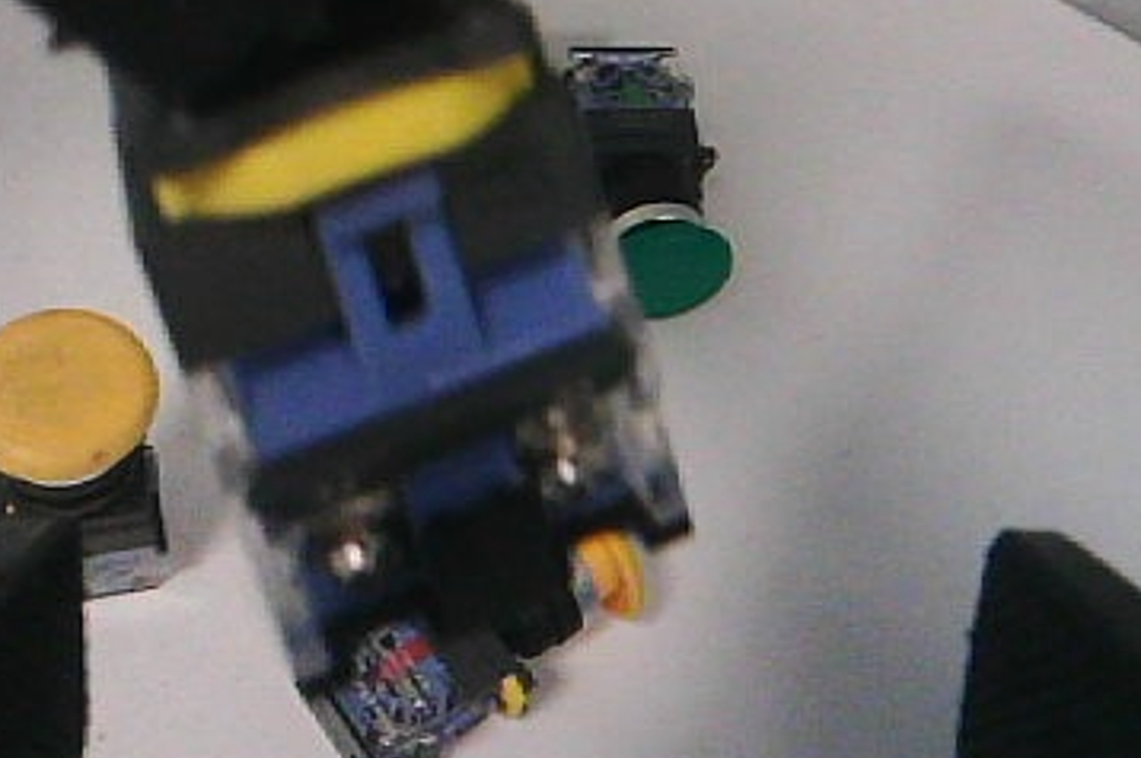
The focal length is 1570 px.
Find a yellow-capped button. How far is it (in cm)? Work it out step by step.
Pixel: (65, 383)
Opposite edges: (58, 310), (58, 485)
Size in pixels = 485 - 310 = 175 px
Real size: about 3.7 cm
Distance = focal length * real size / size in pixels = 1570 * 3.7 / 175 = 33.2 cm
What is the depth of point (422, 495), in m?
0.178
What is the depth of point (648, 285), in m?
0.435
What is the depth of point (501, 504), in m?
0.181
